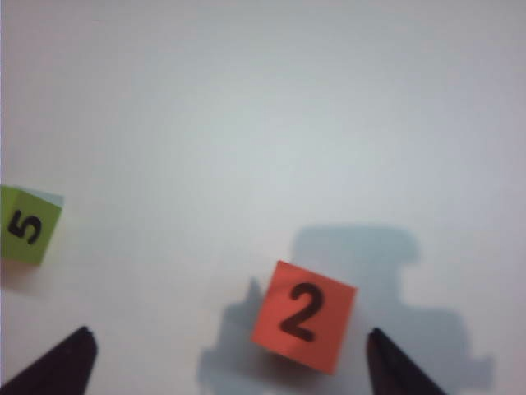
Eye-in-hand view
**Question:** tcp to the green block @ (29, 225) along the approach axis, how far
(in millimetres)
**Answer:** around 171 millimetres

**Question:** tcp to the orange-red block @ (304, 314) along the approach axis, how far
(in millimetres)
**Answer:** around 88 millimetres

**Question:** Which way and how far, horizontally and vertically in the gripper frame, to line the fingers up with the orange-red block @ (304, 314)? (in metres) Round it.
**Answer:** right: 0.03 metres, down: 0.09 metres

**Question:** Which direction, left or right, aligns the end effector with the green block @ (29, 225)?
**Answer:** left

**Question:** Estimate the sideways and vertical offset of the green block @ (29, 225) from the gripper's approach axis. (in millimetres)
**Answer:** left: 179 millimetres, down: 89 millimetres

